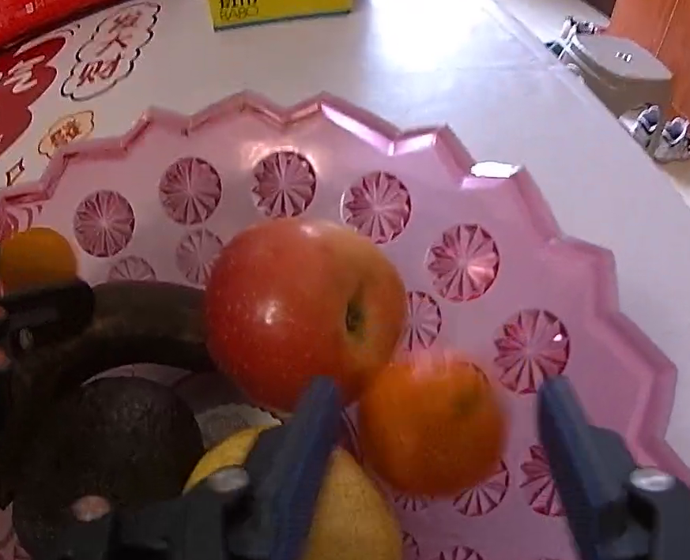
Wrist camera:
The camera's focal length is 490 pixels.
In this image, the depth of the dark curved banana seen at (x=142, y=309) is roughly 17.0 cm.
The direct distance between the red apple seen at (x=300, y=309) and the scalloped pink tray seen at (x=235, y=141) works out to 9.9 cm.
Measured from the camera, the scalloped pink tray seen at (x=235, y=141) is 20.4 cm away.
Of the spot at pixel (x=206, y=148) and the slightly blurred mandarin seen at (x=435, y=427), the one in front from the camera's view is the slightly blurred mandarin seen at (x=435, y=427).
The dark avocado seen at (x=119, y=452) is at a depth of 12.7 cm.
From the look of it, the spot at pixel (x=622, y=488) is 6.3 cm from the camera.
Looking through the camera, the spot at pixel (x=680, y=57) is about 133.7 cm away.
The image puts the red apple seen at (x=300, y=309) at a depth of 14.1 cm.
